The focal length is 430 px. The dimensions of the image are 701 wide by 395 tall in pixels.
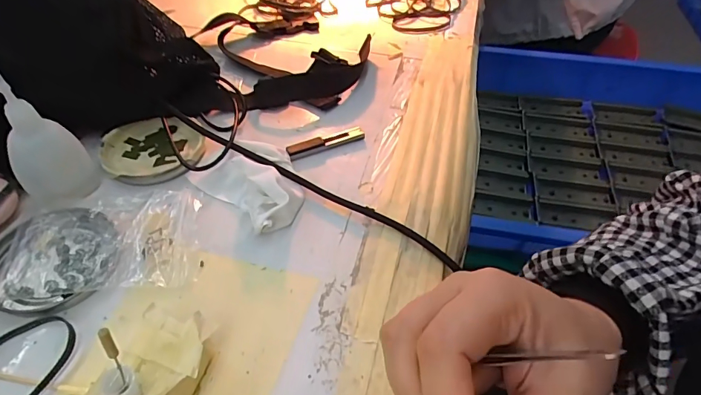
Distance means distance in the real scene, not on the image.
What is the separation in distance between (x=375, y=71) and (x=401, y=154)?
0.475ft

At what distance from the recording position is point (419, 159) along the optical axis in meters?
0.351

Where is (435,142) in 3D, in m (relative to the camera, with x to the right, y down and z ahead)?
(0.071, -0.046, 0.363)

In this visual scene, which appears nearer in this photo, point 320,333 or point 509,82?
point 320,333

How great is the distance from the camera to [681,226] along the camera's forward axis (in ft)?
0.881

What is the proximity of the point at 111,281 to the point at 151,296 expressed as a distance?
0.084ft

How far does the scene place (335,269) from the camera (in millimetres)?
289

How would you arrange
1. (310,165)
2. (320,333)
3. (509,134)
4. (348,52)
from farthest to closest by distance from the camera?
(509,134) > (348,52) > (310,165) > (320,333)

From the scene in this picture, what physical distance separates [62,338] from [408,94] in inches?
13.05

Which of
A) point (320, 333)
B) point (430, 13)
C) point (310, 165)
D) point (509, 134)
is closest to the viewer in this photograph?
point (320, 333)

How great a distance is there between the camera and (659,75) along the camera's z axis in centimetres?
65.9

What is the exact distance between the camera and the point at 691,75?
656 millimetres

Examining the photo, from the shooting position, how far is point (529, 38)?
1.001 m

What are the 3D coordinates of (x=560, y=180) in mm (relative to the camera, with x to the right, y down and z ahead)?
(280, -22, 579)

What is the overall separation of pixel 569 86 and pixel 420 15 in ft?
1.006

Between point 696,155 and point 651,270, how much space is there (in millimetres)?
485

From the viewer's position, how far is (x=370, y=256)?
0.291 meters

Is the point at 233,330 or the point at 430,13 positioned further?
the point at 430,13

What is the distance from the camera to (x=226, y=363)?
0.246 m

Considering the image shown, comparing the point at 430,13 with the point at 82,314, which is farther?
the point at 430,13

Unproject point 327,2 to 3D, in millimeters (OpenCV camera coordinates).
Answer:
(-29, -238, 530)

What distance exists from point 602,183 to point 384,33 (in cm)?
34.8

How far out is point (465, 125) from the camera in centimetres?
38.3
